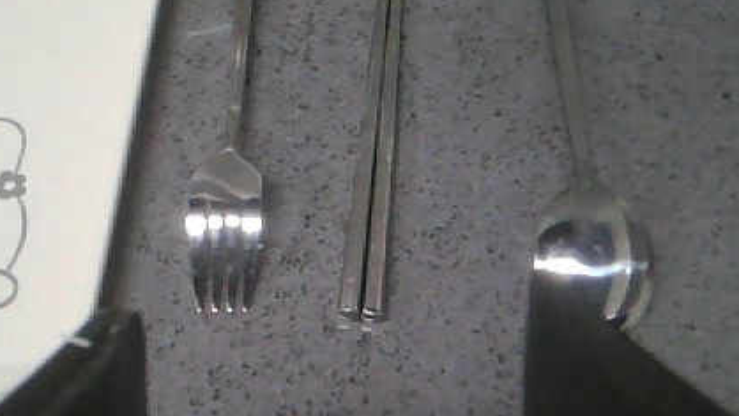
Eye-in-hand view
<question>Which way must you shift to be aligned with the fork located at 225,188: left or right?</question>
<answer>Left</answer>
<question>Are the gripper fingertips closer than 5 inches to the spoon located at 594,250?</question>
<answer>No</answer>
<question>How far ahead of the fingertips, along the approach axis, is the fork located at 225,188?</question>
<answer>168 millimeters</answer>
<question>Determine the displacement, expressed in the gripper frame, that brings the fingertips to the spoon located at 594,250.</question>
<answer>83 millimeters to the right; 64 millimeters down; 151 millimeters forward</answer>
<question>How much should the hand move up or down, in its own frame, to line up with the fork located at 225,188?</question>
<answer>51 millimeters down</answer>
